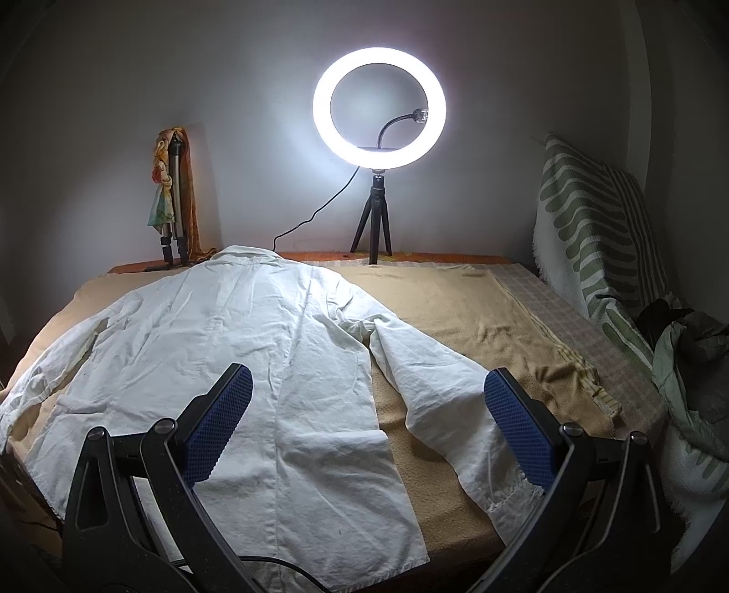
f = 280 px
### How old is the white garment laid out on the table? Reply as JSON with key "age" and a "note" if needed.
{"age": null, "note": "can't tell the garment's age from a photo"}

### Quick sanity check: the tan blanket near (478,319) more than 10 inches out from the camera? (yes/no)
yes

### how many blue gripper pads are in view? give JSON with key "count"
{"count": 2}

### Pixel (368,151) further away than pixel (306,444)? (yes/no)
yes

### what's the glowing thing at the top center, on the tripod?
a ring light

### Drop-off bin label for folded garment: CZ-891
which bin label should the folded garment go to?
The folded garment goes to the bin labeled CZ-891.

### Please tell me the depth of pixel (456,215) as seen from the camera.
~27.6 inches

